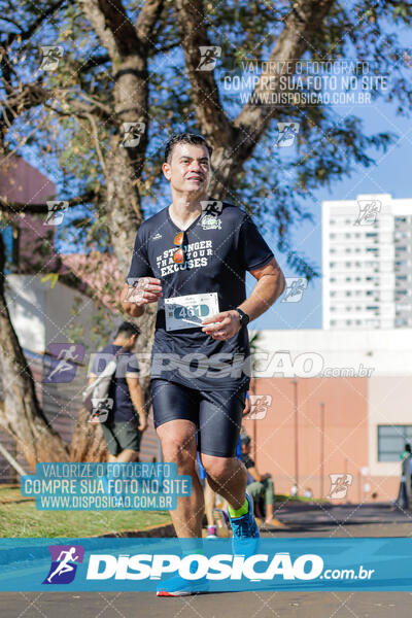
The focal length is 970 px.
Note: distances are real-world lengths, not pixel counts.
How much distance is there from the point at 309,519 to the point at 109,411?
7129mm

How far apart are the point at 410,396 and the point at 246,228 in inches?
2032

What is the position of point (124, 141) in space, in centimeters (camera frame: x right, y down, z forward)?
(-98, -200, 1153)

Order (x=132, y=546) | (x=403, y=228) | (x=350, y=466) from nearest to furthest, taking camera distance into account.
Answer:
1. (x=132, y=546)
2. (x=350, y=466)
3. (x=403, y=228)

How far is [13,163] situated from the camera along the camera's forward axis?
41.2 ft

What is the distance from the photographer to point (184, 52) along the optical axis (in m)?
11.2

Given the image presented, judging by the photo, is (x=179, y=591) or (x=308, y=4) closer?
(x=179, y=591)

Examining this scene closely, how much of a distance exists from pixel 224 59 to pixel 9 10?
10.1ft

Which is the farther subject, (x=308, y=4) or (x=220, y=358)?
(x=308, y=4)

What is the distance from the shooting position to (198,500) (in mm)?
4484

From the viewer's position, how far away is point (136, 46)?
39.9 feet

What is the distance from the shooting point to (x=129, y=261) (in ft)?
36.3

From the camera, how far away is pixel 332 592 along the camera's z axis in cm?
455

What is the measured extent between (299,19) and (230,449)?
805 centimetres

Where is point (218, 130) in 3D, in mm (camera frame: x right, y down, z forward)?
(149, -2071, 11203)

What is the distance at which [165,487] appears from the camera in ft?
31.8

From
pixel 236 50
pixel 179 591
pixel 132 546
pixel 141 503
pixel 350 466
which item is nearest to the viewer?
pixel 179 591

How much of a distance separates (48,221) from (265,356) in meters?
9.13

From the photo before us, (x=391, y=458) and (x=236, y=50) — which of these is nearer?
(x=236, y=50)

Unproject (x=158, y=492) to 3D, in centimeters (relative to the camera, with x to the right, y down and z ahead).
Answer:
(-51, 195, 1023)

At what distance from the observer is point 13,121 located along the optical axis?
12125 millimetres

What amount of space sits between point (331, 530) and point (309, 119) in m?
5.51

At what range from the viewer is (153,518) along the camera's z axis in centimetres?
929
